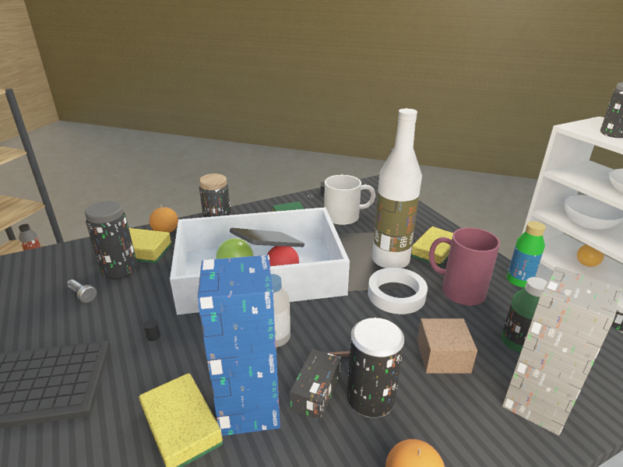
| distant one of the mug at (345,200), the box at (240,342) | The mug. |
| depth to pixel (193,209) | 2.604 metres. |
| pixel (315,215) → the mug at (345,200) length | 0.098 metres. |
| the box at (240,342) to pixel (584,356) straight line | 0.388 metres. |
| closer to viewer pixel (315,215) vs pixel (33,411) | Pixel (33,411). |
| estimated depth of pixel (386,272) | 0.833 metres. |
